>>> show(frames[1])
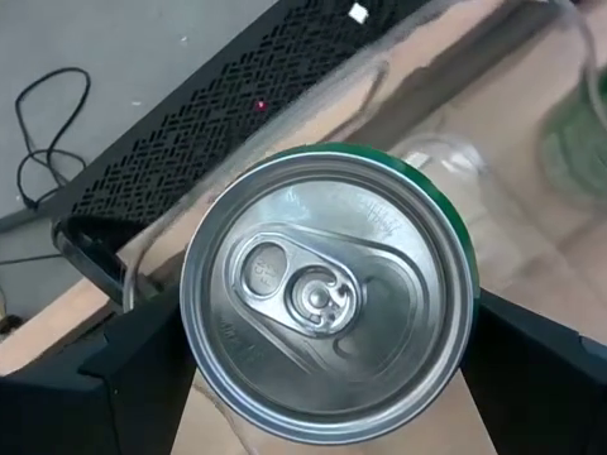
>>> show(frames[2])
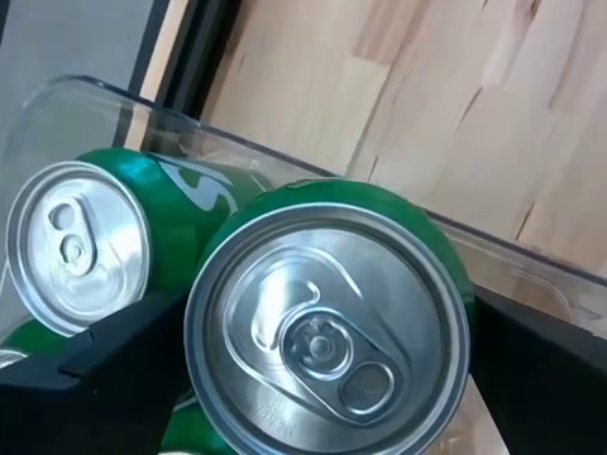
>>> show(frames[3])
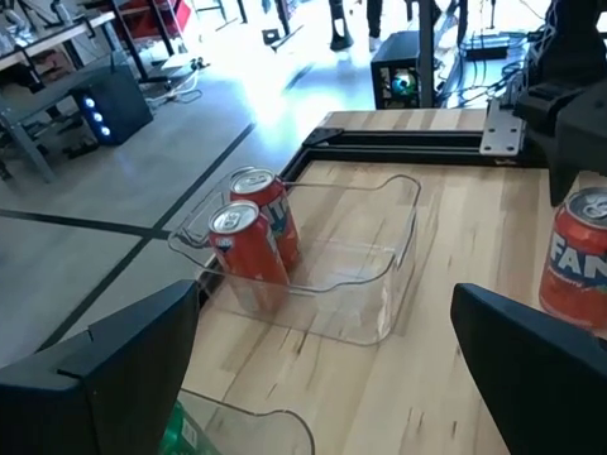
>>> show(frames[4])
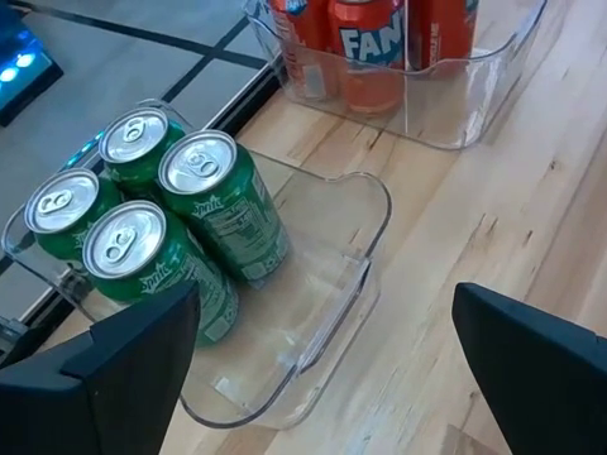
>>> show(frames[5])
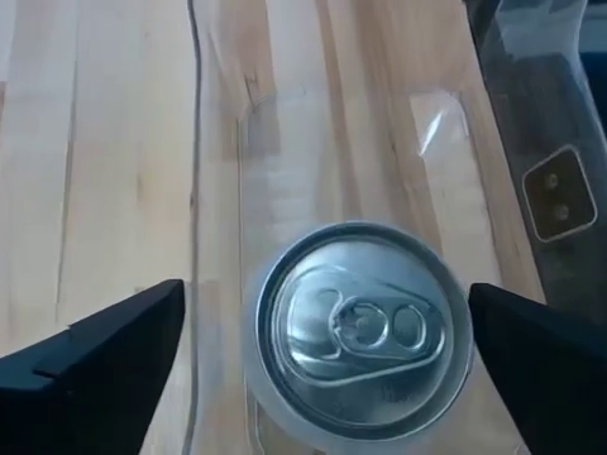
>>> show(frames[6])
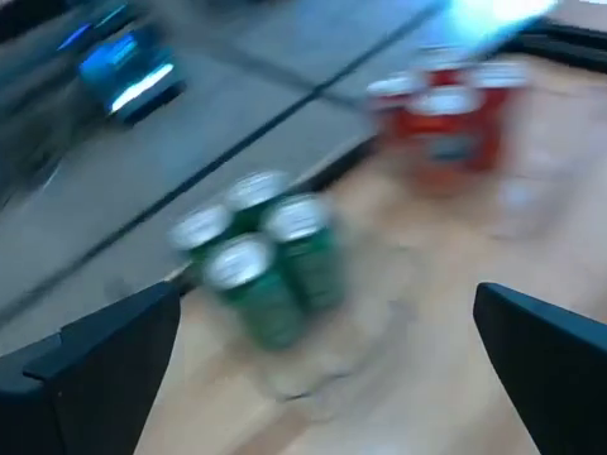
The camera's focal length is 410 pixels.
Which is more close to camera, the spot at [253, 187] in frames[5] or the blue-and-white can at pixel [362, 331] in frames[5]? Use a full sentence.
Between the spot at [253, 187] in frames[5] and the blue-and-white can at pixel [362, 331] in frames[5], the one more in the foreground is the blue-and-white can at pixel [362, 331] in frames[5].
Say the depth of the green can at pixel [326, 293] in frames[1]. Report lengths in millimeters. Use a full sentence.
In camera coordinates, the green can at pixel [326, 293] in frames[1] has a depth of 76 millimeters.
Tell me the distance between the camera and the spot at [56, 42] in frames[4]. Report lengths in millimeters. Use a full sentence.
The spot at [56, 42] in frames[4] appears at a camera distance of 2610 millimeters.
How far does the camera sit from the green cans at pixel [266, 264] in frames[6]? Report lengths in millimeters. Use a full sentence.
The depth of the green cans at pixel [266, 264] in frames[6] is 362 millimeters.
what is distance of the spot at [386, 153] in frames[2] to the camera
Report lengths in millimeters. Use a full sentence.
The spot at [386, 153] in frames[2] lies at roughly 221 millimeters from the camera.
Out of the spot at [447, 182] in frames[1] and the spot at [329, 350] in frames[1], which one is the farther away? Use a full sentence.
Of the spot at [447, 182] in frames[1] and the spot at [329, 350] in frames[1], the one with the larger depth is the spot at [447, 182] in frames[1].
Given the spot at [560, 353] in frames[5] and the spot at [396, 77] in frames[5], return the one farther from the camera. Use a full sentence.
Between the spot at [560, 353] in frames[5] and the spot at [396, 77] in frames[5], the greater distance from the camera belongs to the spot at [396, 77] in frames[5].
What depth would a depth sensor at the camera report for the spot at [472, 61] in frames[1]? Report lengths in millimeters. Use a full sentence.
The depth at the spot at [472, 61] in frames[1] is 214 millimeters.
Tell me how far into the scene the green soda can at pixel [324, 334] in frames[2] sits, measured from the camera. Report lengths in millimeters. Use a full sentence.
From where the picture was taken, the green soda can at pixel [324, 334] in frames[2] is about 84 millimeters away.
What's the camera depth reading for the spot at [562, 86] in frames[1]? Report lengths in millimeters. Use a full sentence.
Along the camera's viewing axis, the spot at [562, 86] in frames[1] is 219 millimeters out.
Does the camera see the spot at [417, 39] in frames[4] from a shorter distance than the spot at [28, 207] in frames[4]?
no
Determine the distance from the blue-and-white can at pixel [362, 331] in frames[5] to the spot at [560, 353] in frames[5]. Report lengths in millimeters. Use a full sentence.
The blue-and-white can at pixel [362, 331] in frames[5] and the spot at [560, 353] in frames[5] sit about 45 millimeters from each other.
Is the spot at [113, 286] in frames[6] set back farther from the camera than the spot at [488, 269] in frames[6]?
yes
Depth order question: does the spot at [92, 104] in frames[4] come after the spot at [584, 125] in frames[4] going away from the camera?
yes
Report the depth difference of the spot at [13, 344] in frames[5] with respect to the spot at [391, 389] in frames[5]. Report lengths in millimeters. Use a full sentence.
The front-to-back separation from the spot at [391, 389] in frames[5] back to the spot at [13, 344] in frames[5] is 112 millimeters.
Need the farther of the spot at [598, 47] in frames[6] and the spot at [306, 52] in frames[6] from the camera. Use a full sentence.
Between the spot at [306, 52] in frames[6] and the spot at [598, 47] in frames[6], the one that lies farther from the camera is the spot at [306, 52] in frames[6].
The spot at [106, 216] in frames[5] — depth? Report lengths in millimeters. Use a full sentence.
The camera sees the spot at [106, 216] in frames[5] at a depth of 242 millimeters.
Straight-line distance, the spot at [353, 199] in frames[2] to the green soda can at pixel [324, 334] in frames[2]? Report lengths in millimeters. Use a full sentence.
The distance separating the spot at [353, 199] in frames[2] and the green soda can at pixel [324, 334] in frames[2] is roughly 29 millimeters.
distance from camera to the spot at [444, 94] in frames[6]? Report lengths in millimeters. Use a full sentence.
The spot at [444, 94] in frames[6] sits 448 millimeters from the camera.
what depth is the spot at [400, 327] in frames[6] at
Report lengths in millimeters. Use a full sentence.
The distance from the camera to the spot at [400, 327] in frames[6] is 424 millimeters.
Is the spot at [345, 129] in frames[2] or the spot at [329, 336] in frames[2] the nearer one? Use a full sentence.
Between the spot at [345, 129] in frames[2] and the spot at [329, 336] in frames[2], the one more in the foreground is the spot at [329, 336] in frames[2].
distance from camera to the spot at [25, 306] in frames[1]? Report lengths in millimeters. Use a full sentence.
Measured from the camera, the spot at [25, 306] in frames[1] is 1281 millimeters away.
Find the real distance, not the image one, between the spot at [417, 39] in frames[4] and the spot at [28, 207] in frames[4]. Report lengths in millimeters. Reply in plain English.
Straight-line distance, the spot at [417, 39] in frames[4] to the spot at [28, 207] in frames[4]: 351 millimeters.
